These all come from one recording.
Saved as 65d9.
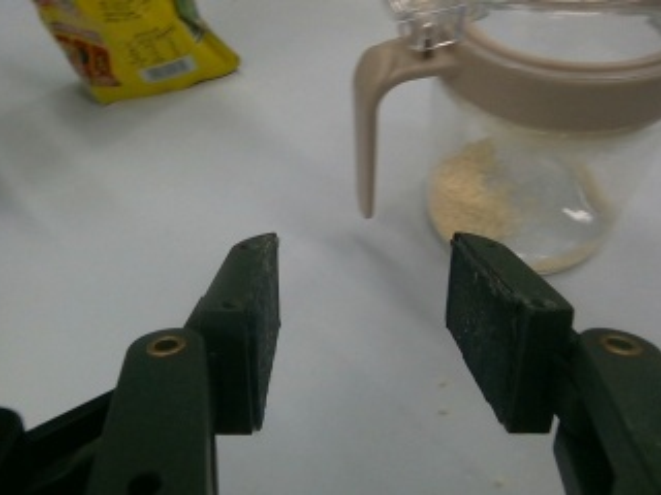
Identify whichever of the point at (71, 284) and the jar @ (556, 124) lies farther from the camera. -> the point at (71, 284)
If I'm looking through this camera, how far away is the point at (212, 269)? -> around 8.2 inches
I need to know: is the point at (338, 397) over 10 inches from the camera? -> no
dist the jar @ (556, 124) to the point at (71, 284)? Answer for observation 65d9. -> around 8.5 inches
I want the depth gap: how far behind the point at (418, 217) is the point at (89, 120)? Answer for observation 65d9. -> around 3.3 inches
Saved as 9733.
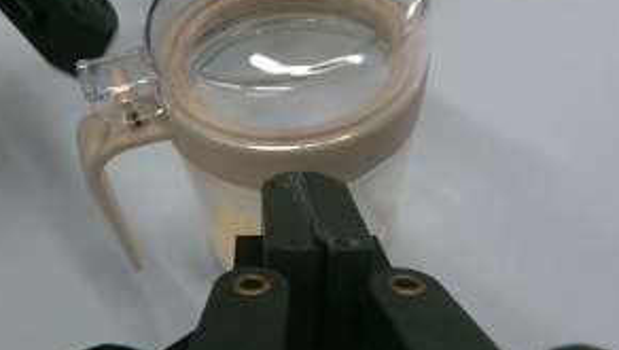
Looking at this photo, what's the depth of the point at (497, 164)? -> around 8.9 inches
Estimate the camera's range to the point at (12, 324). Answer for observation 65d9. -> around 8.1 inches
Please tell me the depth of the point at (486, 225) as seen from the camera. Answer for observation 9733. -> around 8.0 inches
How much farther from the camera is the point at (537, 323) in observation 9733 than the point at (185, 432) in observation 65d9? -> 4.9 inches
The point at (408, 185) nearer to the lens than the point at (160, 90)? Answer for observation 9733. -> no
